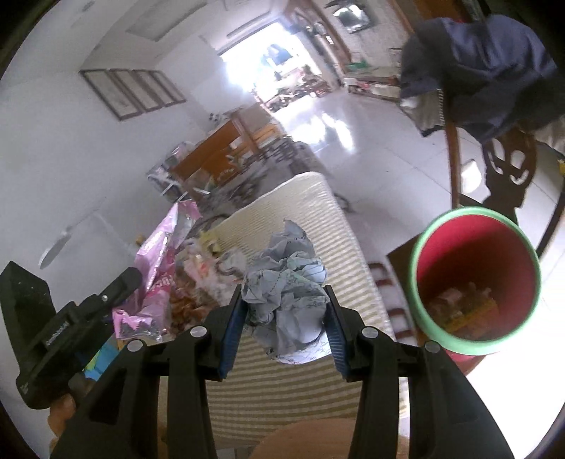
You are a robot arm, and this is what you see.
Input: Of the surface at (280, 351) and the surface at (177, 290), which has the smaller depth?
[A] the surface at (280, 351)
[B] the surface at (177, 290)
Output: [A] the surface at (280, 351)
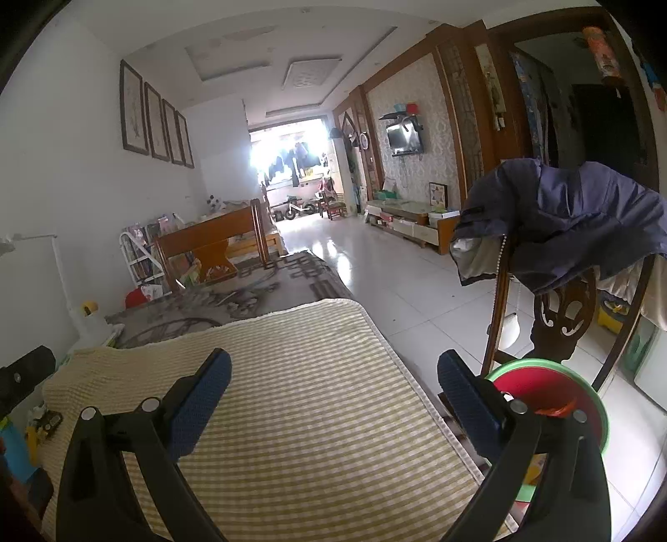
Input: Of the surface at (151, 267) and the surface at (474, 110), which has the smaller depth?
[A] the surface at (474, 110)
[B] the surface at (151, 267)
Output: [B] the surface at (151, 267)
